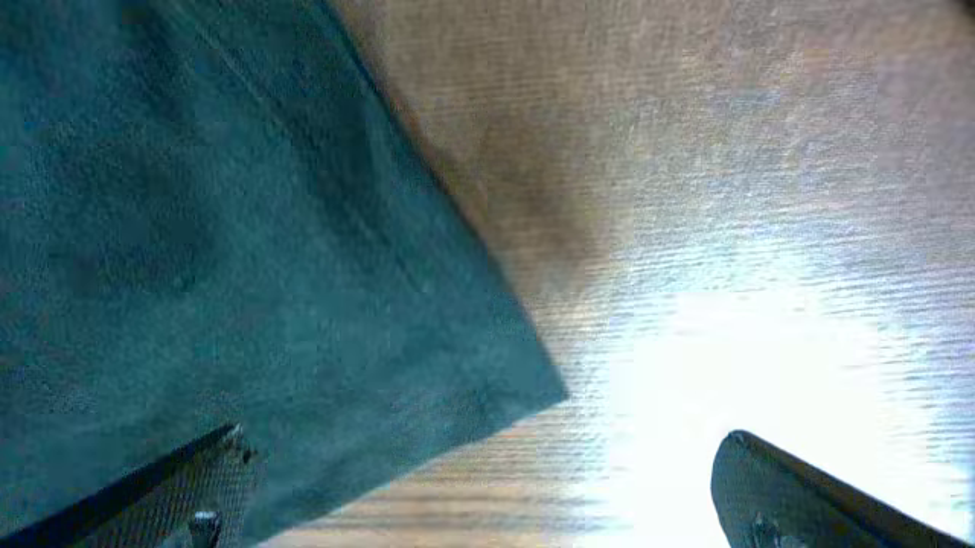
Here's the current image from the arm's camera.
* **fingertip-to-shirt at x=198, y=198 distance:** 10 centimetres.
